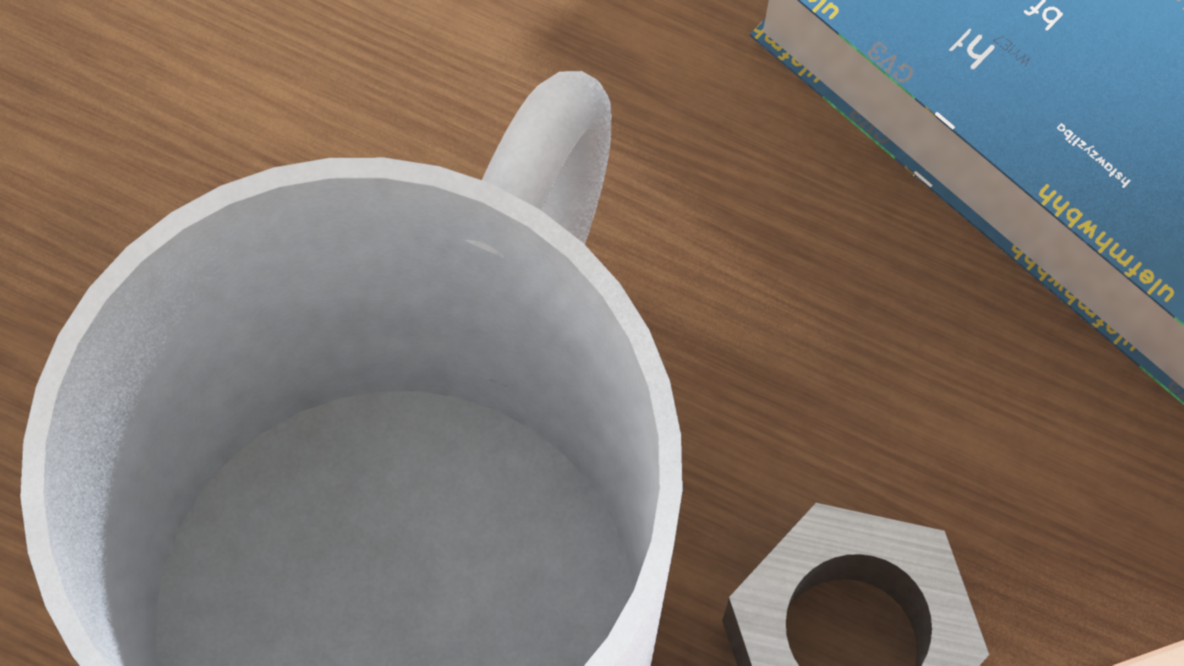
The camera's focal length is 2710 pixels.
From where this photo was taken, how far away is the spot at pixel 1080,444? Give it in m. Reply in plain English.
Close to 0.485 m.
What's the distance from my viewpoint to the mug near 364,423? Give it in m. Reply in plain English.
The camera is 0.480 m from the mug near 364,423.
Can you tell how far the spot at pixel 755,640 is from the camera? Give it in m. Reply in plain English.
Maybe 0.453 m.
